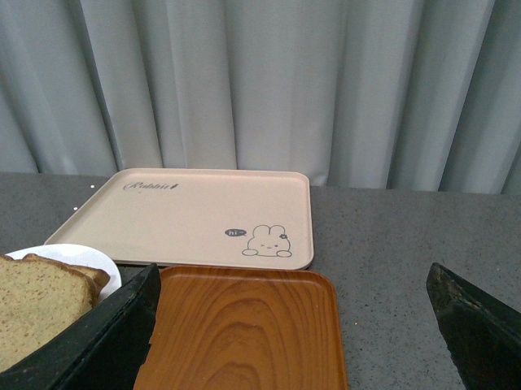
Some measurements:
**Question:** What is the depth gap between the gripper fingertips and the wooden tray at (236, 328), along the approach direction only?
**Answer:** Looks like 0.156 m.

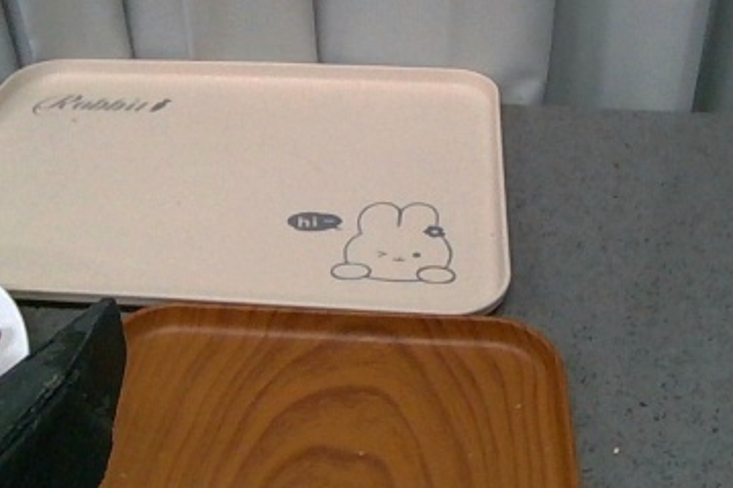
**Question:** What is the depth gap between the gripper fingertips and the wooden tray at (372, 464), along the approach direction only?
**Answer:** Looks like 0.155 m.

